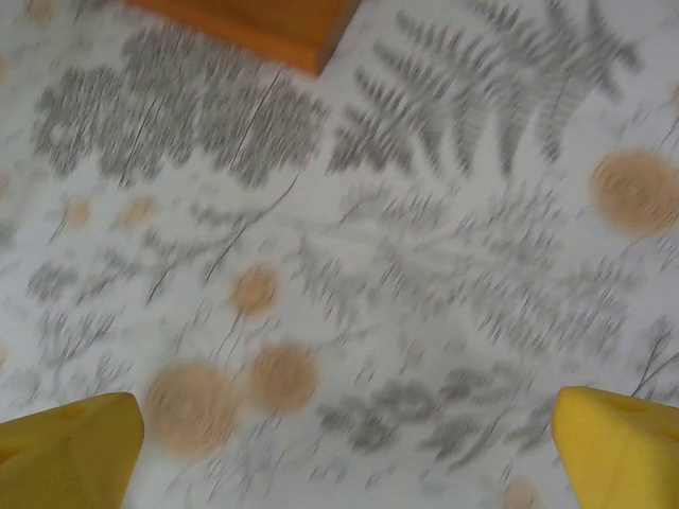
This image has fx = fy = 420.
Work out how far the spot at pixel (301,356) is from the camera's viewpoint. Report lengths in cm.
The spot at pixel (301,356) sits about 17.5 cm away.
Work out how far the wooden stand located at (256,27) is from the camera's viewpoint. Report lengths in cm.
The wooden stand located at (256,27) sits about 18.9 cm away.
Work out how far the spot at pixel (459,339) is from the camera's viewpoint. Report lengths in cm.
The spot at pixel (459,339) sits about 17.4 cm away.
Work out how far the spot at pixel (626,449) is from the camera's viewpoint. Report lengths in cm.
The spot at pixel (626,449) sits about 7.1 cm away.
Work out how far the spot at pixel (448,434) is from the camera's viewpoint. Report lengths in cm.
The spot at pixel (448,434) sits about 16.6 cm away.
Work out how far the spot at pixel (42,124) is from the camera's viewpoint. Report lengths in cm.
The spot at pixel (42,124) sits about 20.2 cm away.
